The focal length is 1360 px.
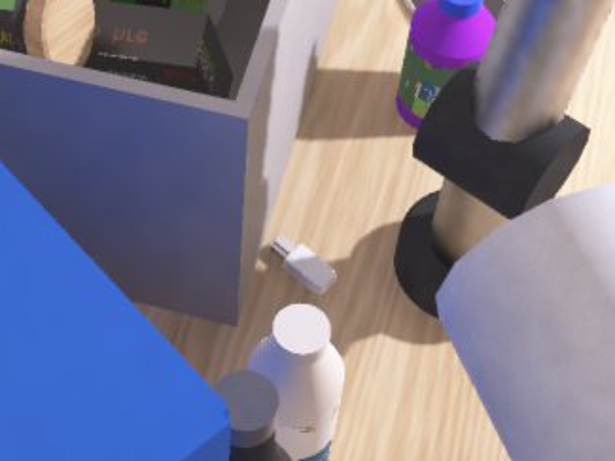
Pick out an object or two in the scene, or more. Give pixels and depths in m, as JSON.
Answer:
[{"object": "bottle", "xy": [441, 42], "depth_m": 0.920}]

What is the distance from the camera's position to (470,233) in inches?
33.46

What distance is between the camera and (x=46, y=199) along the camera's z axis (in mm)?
820

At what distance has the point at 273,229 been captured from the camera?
93.7 centimetres

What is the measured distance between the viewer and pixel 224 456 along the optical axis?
0.50m

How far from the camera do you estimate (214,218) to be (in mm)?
794

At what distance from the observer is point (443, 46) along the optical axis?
0.92m

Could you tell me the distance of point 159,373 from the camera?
48.7cm

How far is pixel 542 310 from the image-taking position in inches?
20.43
